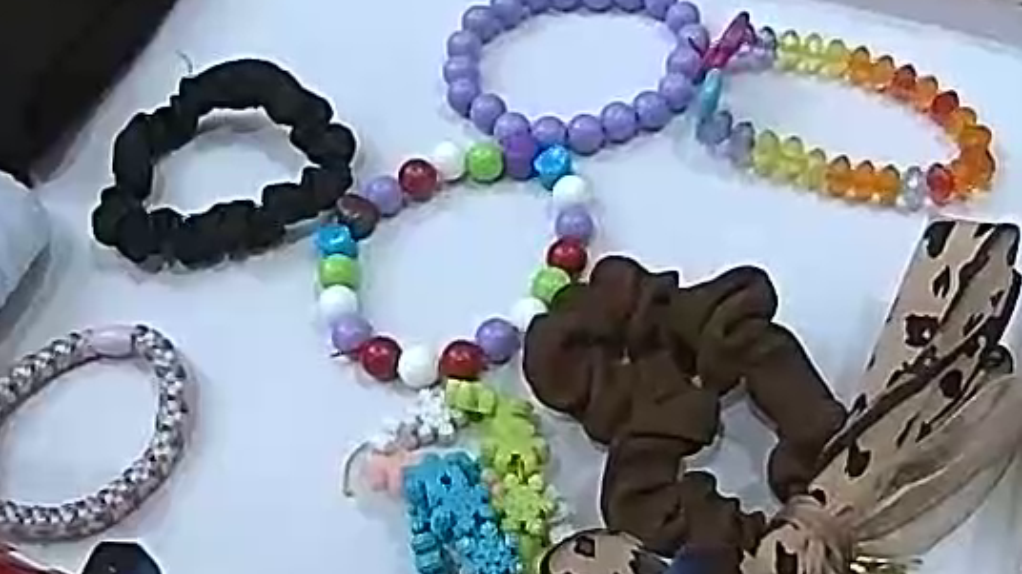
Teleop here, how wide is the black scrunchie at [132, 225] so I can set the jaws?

approximately 6.5 cm

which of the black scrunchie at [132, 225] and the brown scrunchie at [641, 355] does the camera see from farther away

the black scrunchie

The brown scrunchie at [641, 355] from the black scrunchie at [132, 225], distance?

approximately 13.1 cm

